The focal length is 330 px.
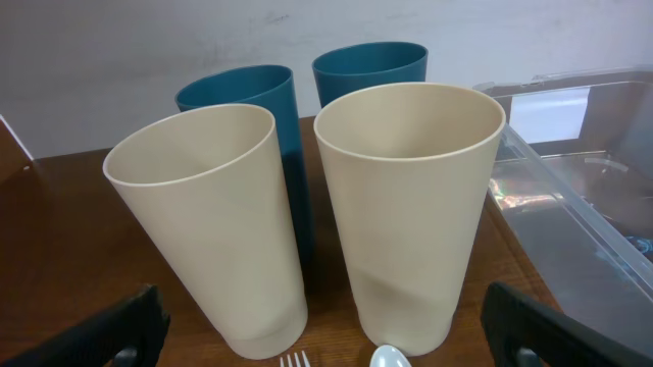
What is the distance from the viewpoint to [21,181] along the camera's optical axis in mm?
551

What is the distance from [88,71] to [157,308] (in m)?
0.596

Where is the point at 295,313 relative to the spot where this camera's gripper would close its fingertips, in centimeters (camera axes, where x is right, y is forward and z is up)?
(-2.2, 14.0, -5.8)

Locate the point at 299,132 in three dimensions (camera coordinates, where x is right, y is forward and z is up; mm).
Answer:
(-23, 262, 41)

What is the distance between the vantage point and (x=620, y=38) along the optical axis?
496mm

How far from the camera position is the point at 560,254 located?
21.9cm

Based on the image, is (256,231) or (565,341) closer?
(565,341)

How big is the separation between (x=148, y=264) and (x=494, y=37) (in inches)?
21.93

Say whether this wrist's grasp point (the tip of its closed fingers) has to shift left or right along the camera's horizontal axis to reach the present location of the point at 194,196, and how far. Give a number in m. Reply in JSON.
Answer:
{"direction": "left", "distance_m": 0.057}

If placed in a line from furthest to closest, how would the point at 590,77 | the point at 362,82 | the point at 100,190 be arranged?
the point at 100,190, the point at 590,77, the point at 362,82

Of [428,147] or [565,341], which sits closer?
[565,341]

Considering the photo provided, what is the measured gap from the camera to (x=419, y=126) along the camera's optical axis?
203 mm

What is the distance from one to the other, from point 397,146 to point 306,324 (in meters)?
0.156

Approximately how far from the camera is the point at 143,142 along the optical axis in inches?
7.55

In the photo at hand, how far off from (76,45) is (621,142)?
2.466ft

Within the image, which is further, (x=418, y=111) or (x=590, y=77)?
(x=590, y=77)

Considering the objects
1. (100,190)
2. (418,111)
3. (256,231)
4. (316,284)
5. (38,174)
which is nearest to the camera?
(256,231)

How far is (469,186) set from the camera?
0.142 m

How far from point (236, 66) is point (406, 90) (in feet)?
1.323

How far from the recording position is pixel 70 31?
49.4 cm

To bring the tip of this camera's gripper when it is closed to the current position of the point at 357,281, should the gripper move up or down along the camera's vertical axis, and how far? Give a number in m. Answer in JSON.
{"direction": "down", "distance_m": 0.026}

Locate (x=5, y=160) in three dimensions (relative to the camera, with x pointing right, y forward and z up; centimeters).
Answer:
(-57.0, 58.0, 4.2)

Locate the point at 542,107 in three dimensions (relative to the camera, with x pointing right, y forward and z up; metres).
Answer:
(0.238, 0.364, 0.085)

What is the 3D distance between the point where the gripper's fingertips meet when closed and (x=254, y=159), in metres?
0.081

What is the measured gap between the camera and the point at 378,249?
16.5cm

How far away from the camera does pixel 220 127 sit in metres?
0.214

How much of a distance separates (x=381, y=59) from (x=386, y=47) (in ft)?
0.036
